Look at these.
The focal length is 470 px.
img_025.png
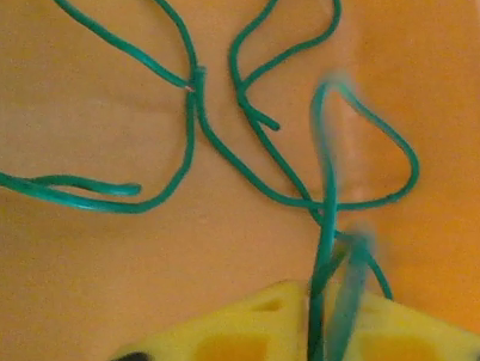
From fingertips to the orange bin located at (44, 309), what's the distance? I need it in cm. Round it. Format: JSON {"answer_cm": 8}
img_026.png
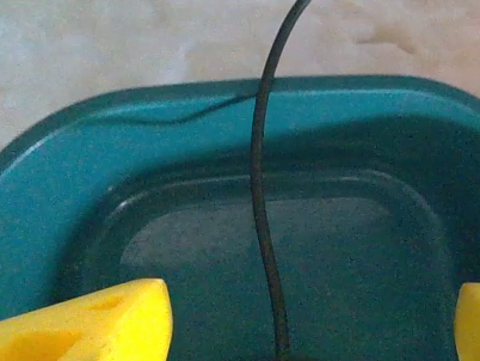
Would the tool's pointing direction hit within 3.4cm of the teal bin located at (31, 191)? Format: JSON {"answer": false}
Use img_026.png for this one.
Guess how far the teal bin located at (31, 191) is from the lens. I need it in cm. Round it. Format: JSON {"answer_cm": 13}
